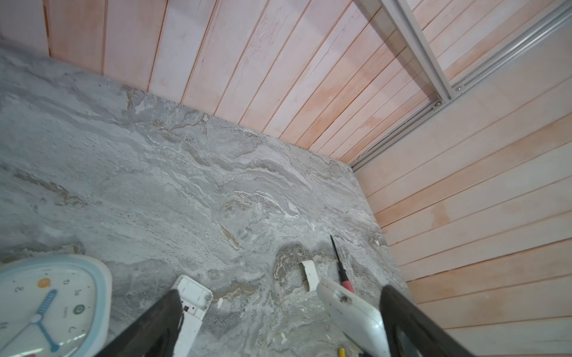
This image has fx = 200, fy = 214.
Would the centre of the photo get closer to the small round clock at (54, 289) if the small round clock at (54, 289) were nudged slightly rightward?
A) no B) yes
B) yes
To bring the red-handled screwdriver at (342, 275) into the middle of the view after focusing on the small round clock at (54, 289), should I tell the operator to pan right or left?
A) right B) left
A) right
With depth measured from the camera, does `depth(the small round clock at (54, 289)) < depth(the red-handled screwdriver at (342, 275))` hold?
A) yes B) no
A) yes
